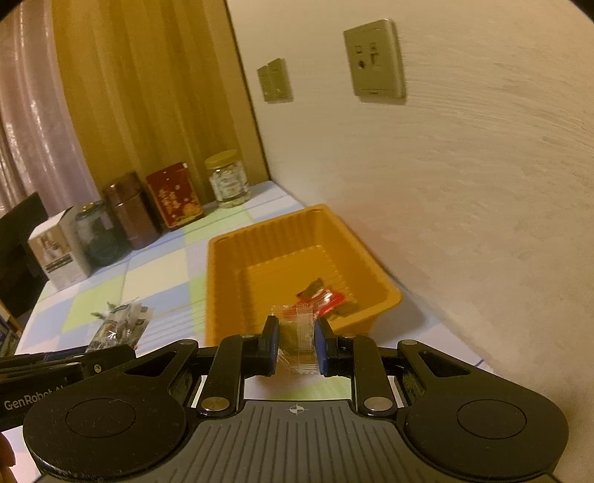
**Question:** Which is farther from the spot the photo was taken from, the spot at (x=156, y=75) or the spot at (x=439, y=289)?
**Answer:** the spot at (x=156, y=75)

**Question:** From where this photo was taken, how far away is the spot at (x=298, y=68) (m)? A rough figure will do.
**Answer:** 0.38 metres

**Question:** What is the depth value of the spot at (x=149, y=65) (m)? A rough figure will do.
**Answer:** 0.53 metres

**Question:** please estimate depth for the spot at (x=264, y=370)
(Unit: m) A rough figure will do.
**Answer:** 0.09 metres

